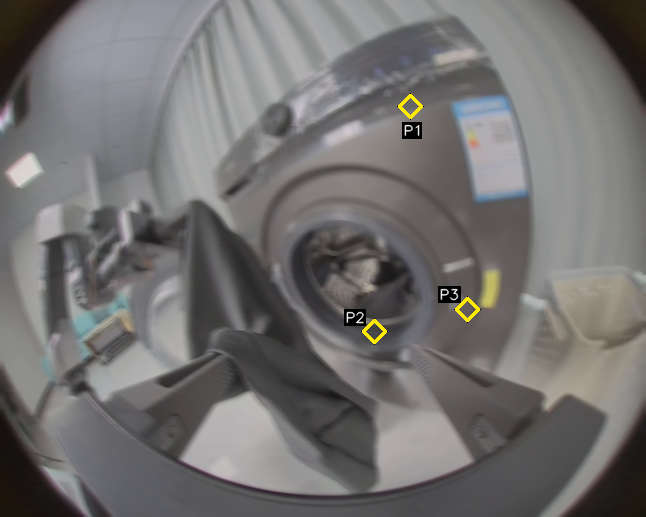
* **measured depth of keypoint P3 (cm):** 21.1
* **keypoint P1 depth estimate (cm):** 14.3
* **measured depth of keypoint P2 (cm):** 41.5
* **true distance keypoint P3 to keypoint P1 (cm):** 28.2
